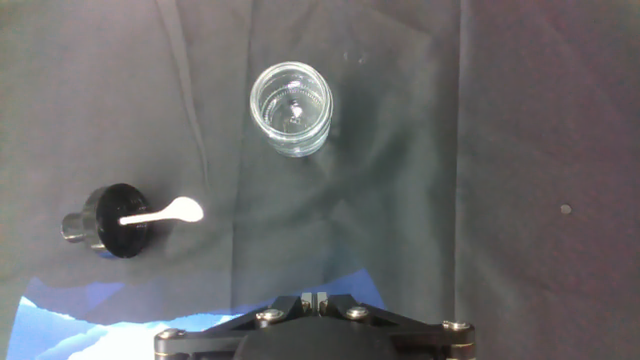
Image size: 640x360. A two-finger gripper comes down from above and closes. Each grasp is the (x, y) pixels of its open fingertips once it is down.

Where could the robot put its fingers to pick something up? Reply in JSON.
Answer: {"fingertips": [[135, 272], [153, 198]]}

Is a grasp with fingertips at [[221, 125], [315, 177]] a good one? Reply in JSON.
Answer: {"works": false, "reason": "slips"}

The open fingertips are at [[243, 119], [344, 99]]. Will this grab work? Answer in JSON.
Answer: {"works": true}

